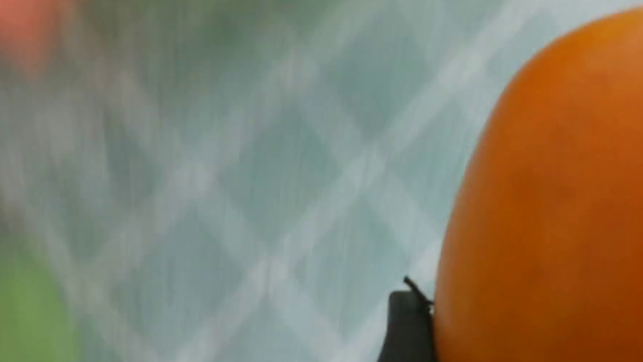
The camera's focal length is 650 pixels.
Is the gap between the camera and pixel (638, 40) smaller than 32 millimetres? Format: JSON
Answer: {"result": false}
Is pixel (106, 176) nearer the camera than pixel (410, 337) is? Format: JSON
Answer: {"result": false}
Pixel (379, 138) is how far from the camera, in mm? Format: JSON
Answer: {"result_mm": 240}
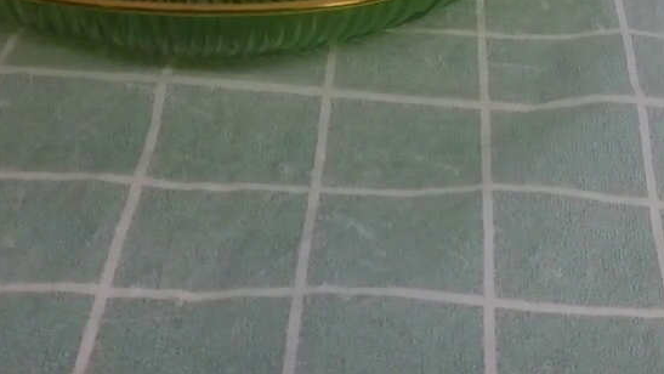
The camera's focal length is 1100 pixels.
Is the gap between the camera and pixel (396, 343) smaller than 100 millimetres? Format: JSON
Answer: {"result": false}
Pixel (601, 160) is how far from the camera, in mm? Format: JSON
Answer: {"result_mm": 313}
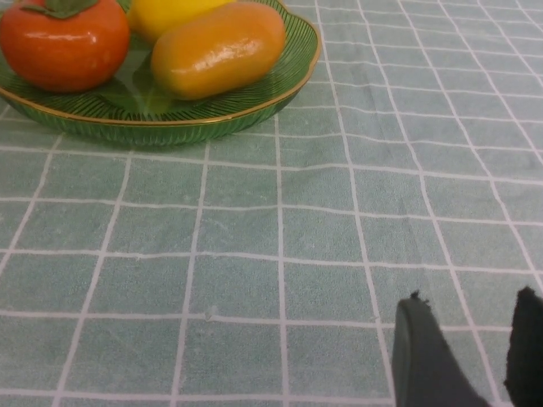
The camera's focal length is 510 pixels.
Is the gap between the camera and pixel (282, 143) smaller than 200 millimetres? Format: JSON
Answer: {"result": false}
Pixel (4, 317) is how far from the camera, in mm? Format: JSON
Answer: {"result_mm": 242}
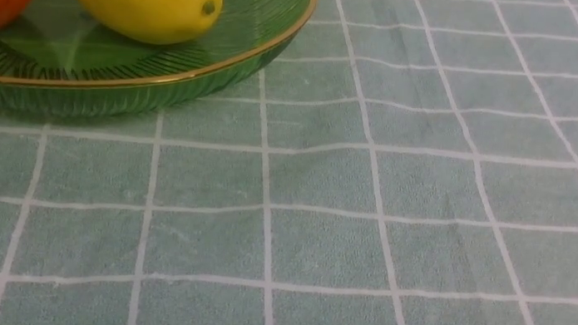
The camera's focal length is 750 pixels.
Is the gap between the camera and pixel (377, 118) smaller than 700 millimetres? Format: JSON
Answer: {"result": true}
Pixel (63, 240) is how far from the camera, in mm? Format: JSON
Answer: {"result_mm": 282}
